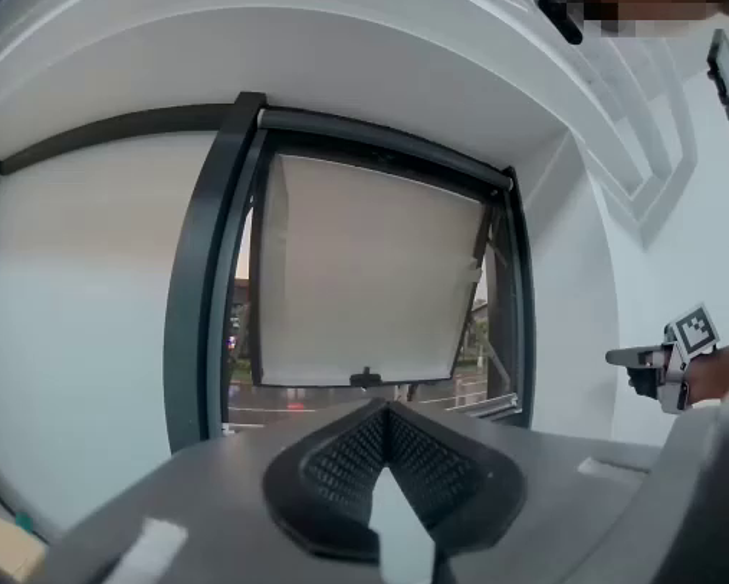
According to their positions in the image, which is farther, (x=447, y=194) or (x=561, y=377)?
(x=447, y=194)

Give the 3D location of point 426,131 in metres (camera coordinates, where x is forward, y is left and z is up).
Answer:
(0.596, -0.192, 0.525)

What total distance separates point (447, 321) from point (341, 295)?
1.473 feet

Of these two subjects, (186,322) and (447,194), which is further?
(447,194)

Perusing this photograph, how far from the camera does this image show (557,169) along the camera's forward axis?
494mm

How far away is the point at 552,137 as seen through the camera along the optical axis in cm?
47.4

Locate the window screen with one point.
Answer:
[361, 275]

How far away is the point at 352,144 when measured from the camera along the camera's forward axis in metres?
0.544

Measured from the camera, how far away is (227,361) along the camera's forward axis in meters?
0.406

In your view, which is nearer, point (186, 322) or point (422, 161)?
point (186, 322)

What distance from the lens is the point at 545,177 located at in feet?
1.765

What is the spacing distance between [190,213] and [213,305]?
19.9cm

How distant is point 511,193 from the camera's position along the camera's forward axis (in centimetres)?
66.3

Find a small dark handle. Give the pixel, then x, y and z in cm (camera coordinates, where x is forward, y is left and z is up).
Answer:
(368, 377), at (81.1, -1.4, -33.4)

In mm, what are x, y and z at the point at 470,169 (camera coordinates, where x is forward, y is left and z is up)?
(607, -342, 408)

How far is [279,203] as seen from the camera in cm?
62.6

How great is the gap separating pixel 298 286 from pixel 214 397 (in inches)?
16.09

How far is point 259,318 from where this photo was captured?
688mm

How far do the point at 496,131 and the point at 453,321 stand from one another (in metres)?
0.724
